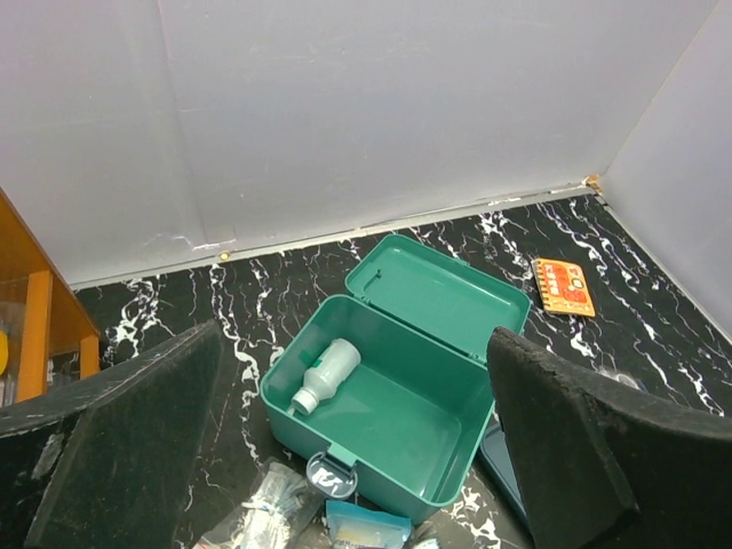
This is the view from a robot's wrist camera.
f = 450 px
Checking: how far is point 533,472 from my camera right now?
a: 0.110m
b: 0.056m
a
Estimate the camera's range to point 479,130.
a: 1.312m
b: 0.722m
b
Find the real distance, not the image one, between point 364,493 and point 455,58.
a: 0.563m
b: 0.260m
a
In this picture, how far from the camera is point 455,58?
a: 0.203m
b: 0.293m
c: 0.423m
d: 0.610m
d
